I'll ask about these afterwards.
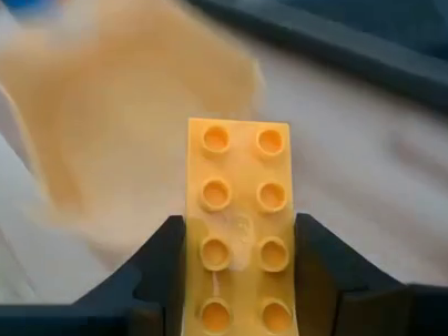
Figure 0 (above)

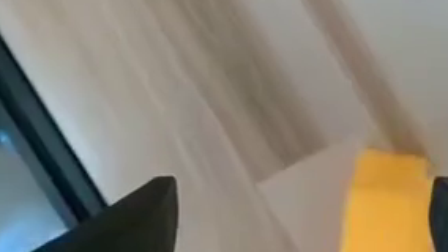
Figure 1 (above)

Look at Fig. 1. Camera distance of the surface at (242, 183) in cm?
16.3
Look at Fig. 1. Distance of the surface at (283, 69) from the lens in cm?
14.7
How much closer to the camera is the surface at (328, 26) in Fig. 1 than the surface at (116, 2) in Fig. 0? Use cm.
14.8
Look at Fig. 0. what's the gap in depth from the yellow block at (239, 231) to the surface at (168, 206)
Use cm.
15.5
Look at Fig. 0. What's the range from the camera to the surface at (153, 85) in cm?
32.8
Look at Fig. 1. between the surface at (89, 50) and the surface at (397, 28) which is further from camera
surface at (89, 50)
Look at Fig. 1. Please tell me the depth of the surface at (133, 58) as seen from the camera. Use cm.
16.4
